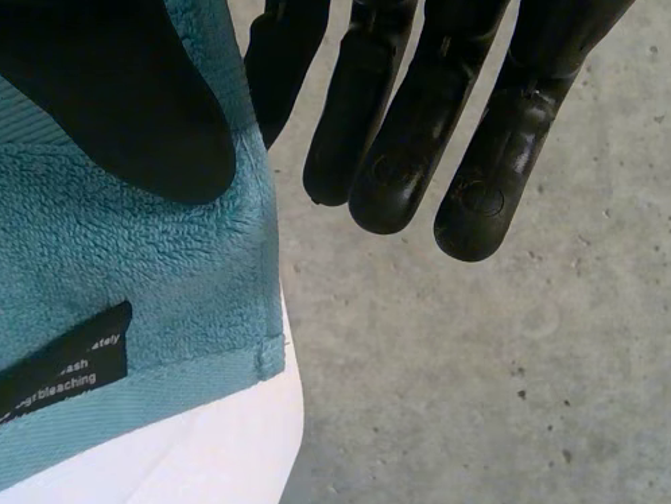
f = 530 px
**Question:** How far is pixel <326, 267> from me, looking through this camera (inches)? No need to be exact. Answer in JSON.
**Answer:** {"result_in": 20}

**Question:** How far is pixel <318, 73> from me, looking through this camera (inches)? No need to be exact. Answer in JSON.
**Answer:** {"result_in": 19}

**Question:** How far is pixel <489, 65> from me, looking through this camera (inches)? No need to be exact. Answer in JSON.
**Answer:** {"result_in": 18}

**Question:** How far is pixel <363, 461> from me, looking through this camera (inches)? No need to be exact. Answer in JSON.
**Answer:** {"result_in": 21}

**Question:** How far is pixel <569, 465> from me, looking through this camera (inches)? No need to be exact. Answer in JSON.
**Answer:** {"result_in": 20}

